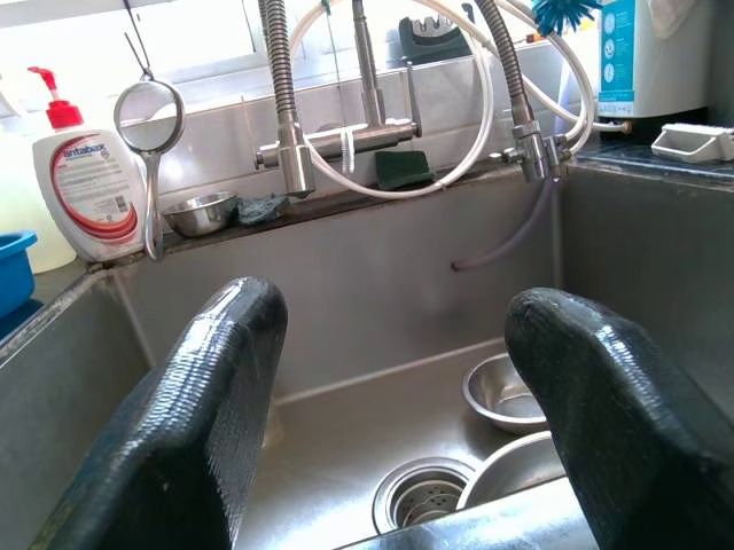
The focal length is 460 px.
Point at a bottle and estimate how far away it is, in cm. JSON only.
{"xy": [90, 180], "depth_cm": 46.0}
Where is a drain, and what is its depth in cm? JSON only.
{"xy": [421, 492], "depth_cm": 42.9}
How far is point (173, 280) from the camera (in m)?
0.501
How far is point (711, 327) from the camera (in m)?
0.378
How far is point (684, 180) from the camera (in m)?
0.380
